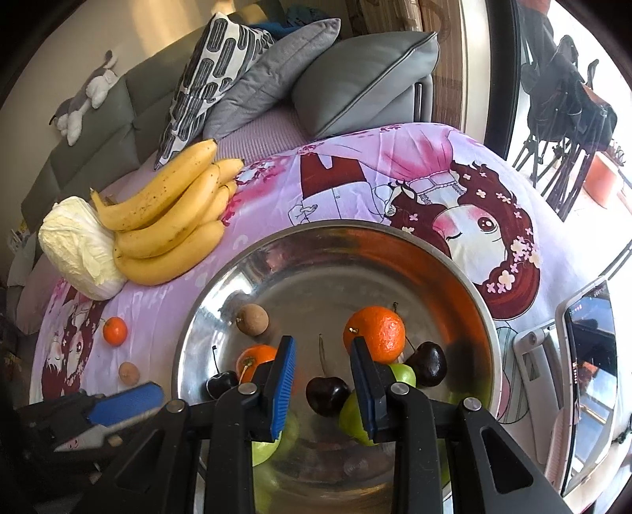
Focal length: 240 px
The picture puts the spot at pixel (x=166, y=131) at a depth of 42.0 cm.
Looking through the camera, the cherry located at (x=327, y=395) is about 14.2 cm away.
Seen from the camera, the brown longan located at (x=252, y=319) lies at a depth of 18.1 cm.
